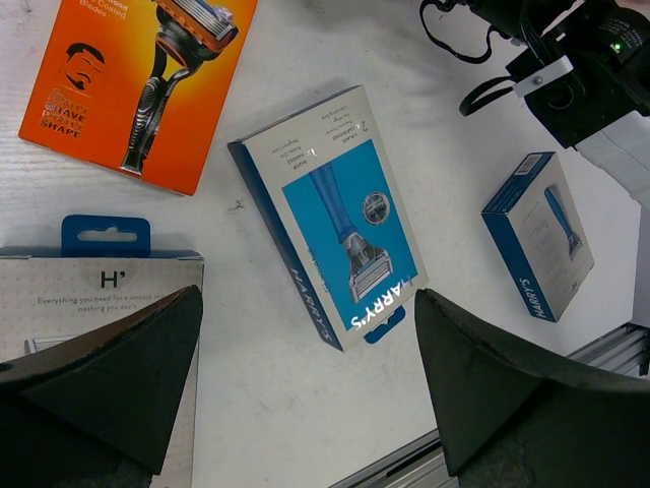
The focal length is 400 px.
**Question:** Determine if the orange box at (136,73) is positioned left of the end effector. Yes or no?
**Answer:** Yes.

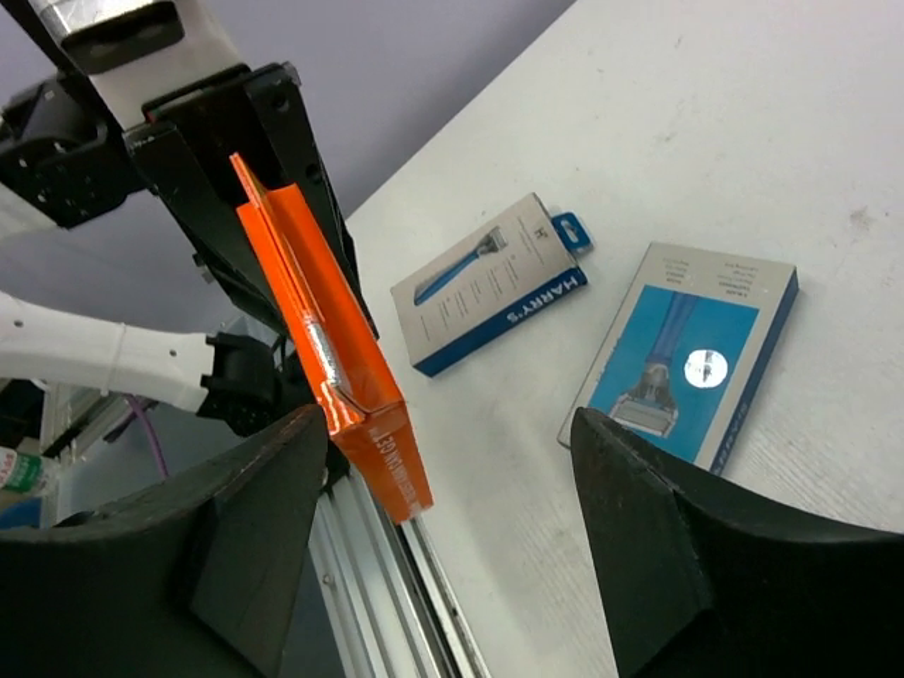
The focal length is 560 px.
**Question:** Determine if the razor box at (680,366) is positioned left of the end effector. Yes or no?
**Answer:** No.

